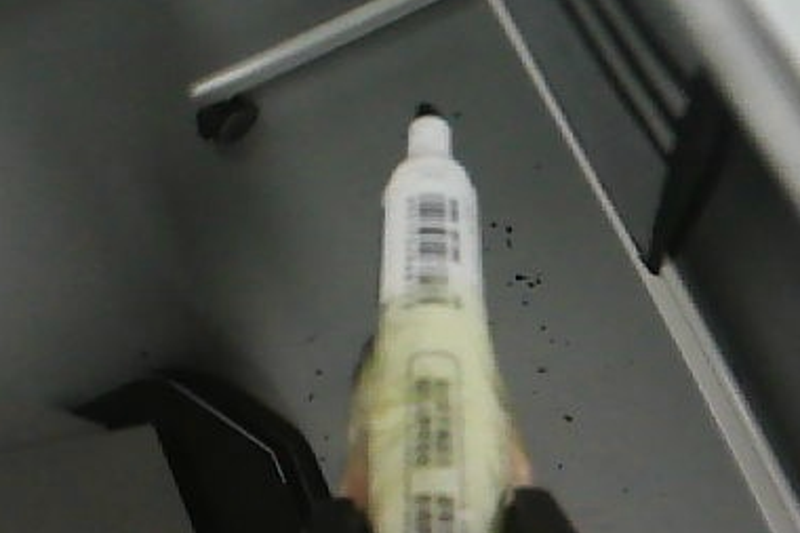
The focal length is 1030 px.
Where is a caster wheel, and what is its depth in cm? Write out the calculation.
Location: (224, 123)
Edges: (198, 130), (257, 112)
Size in the image = sqrt((257 - 198)^2 + (130 - 112)^2) = 62 px
Actual size: about 6.8 cm
Distance = focal length * actual size / size in the image = 1030 * 6.8 / 62 = 113.0 cm
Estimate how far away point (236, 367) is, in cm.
108.7
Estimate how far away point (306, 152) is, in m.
1.132
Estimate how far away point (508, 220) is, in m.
1.087
